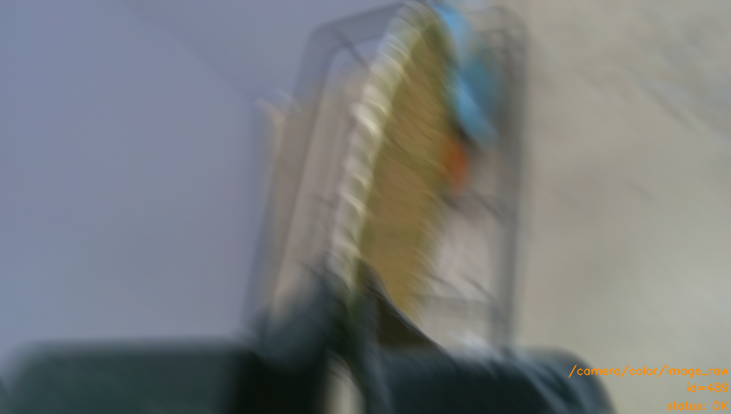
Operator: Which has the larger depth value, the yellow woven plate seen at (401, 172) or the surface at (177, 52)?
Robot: the surface at (177, 52)
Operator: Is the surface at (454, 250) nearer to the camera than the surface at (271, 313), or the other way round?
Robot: the surface at (454, 250)
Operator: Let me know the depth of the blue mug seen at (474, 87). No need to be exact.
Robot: ~373 mm
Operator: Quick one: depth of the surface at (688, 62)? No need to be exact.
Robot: ~369 mm
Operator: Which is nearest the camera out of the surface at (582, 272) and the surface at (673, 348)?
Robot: the surface at (673, 348)
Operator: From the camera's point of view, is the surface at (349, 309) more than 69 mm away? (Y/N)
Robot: Y
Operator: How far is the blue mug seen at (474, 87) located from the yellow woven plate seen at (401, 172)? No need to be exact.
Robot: ~245 mm
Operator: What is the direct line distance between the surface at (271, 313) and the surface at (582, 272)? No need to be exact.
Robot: ~397 mm
